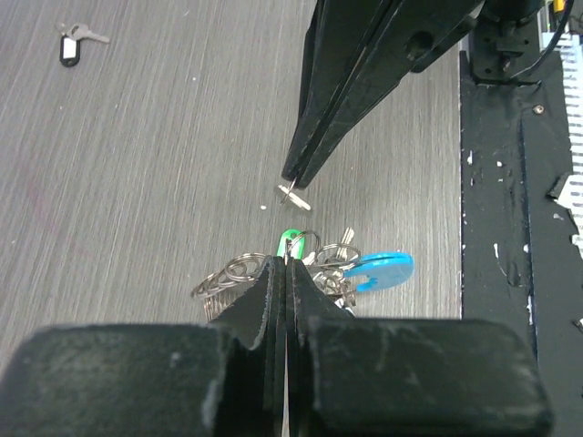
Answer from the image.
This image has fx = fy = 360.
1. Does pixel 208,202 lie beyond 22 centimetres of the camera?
yep
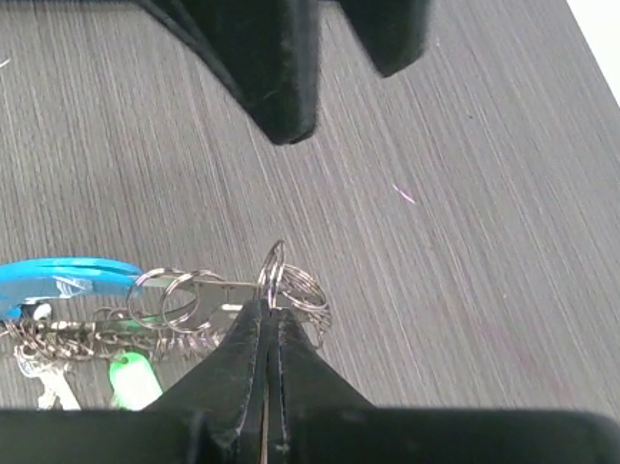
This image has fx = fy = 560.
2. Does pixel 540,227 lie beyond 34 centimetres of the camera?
yep
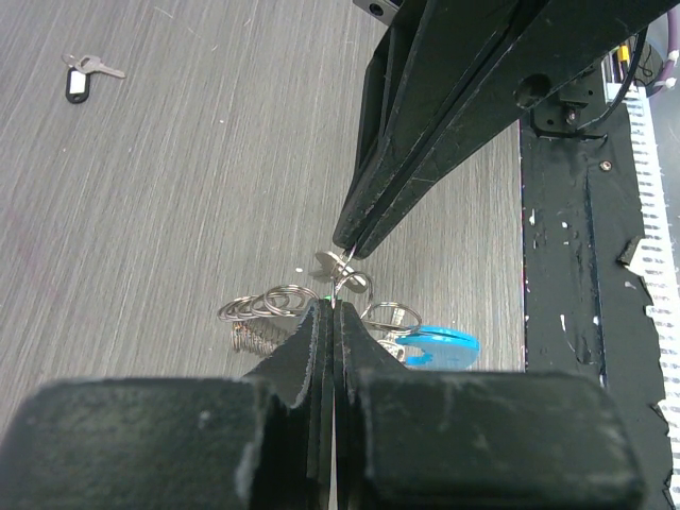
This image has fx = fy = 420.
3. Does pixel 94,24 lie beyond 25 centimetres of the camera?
yep
